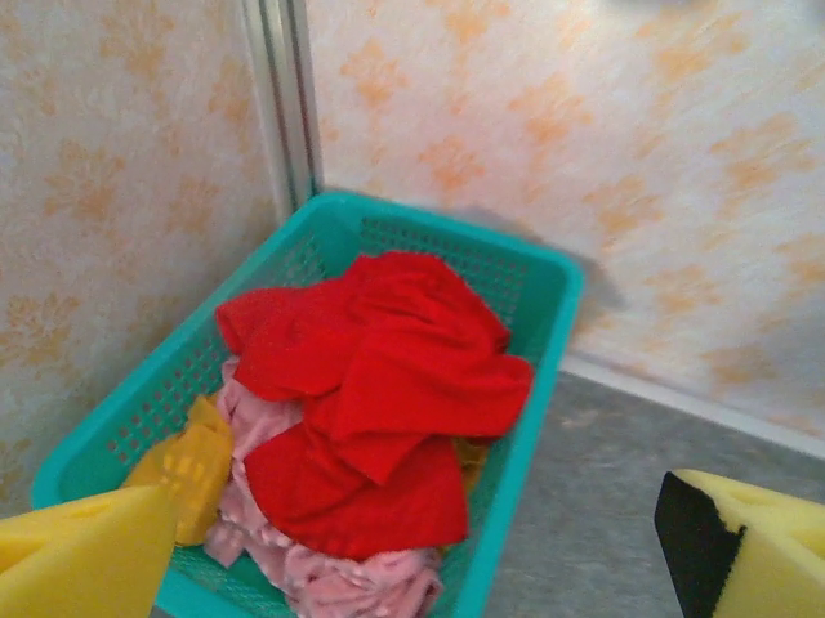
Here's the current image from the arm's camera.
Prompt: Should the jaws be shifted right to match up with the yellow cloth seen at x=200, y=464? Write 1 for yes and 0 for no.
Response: 0

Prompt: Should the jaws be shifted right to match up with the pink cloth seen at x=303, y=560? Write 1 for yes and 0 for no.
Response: 0

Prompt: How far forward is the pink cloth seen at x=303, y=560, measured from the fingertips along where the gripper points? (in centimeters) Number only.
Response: 14.4

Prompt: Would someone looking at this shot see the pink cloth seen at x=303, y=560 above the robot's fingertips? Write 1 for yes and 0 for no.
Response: 0

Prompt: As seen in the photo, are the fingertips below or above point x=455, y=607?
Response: above

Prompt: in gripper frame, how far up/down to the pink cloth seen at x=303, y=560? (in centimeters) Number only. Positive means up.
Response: -20.5

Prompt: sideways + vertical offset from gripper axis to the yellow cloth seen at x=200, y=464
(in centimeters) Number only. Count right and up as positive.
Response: (-13.6, -15.8)

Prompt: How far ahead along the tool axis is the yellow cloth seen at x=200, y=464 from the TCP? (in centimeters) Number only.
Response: 17.7

